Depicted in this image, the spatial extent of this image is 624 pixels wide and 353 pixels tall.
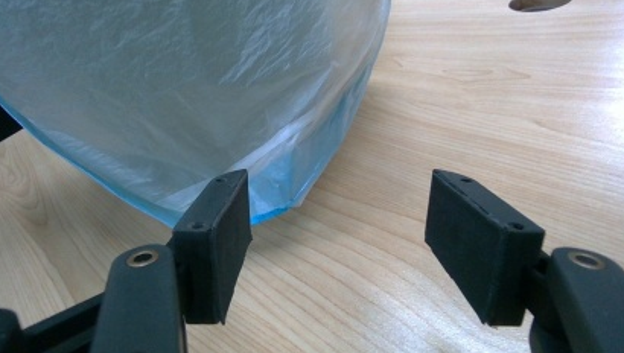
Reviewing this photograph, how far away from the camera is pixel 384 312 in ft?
0.48

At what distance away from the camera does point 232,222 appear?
0.277ft

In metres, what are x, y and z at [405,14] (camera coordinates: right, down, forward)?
(0.107, -0.185, 0.375)

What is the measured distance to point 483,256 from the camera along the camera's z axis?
7.7 centimetres

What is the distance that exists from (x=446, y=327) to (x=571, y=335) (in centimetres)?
9.0

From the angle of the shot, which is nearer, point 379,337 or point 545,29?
point 379,337

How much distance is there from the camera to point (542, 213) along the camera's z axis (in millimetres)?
158

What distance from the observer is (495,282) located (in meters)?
0.07

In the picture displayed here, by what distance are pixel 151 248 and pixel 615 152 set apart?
0.712ft

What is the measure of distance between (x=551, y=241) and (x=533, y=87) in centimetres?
12.6

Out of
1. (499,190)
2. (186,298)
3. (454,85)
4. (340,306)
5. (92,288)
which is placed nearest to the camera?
(186,298)

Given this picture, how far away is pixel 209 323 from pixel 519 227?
7.2 cm

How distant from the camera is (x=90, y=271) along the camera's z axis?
0.22 metres

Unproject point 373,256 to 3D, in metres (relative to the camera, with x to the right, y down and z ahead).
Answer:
(0.031, 0.040, 0.167)

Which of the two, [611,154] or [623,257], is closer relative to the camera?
[623,257]

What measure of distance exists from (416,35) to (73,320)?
1.149 ft

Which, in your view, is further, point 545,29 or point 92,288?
point 545,29

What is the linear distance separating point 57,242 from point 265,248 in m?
0.18

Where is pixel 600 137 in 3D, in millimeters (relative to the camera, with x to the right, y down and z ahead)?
(157, -21, 180)

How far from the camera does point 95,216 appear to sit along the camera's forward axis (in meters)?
0.26

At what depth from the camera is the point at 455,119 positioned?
0.733 feet

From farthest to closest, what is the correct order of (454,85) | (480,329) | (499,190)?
(454,85) > (499,190) > (480,329)

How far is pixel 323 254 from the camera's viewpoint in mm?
176
